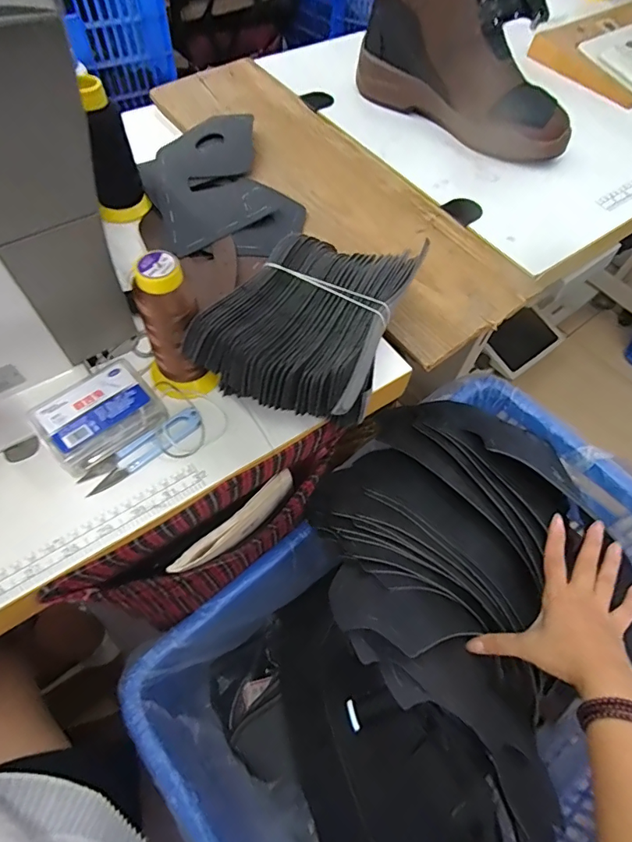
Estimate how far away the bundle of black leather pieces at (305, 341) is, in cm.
36.3
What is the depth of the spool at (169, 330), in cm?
35.2
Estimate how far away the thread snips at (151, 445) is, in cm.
36.3
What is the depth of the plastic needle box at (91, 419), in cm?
36.0
